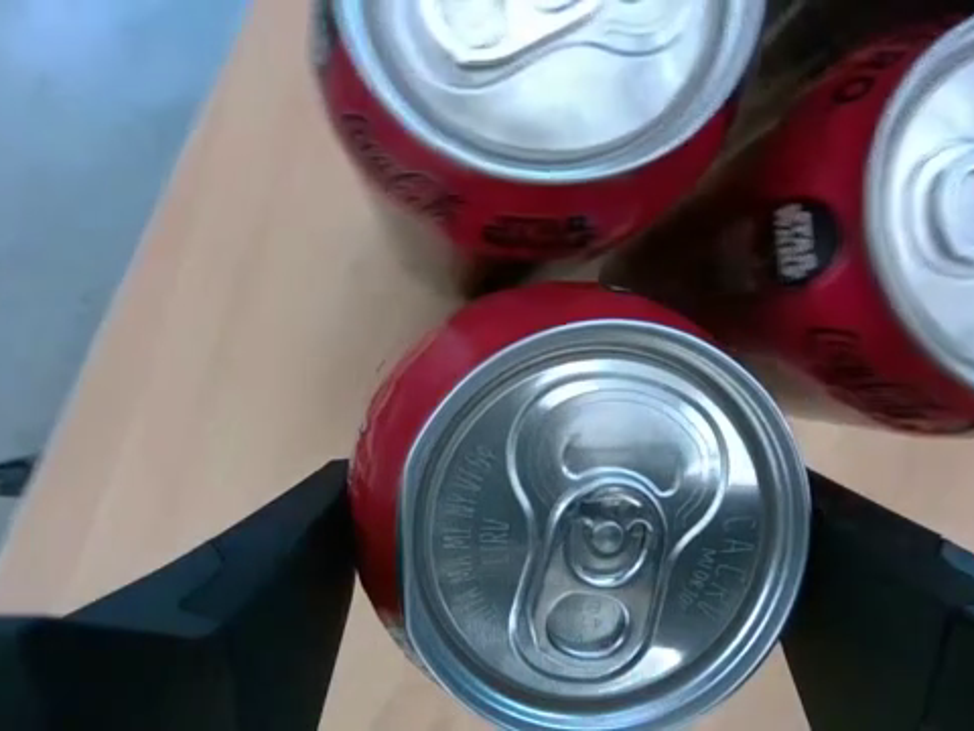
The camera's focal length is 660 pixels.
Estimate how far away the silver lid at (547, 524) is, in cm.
8.0
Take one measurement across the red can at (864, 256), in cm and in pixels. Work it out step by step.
Physical span ≈ 5.4 cm
Opposite edges: (864, 49), (864, 415)
Span in the image = 415 − 49 = 366 px
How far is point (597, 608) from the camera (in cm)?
8.0
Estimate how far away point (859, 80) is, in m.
0.090
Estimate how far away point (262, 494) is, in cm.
19.8
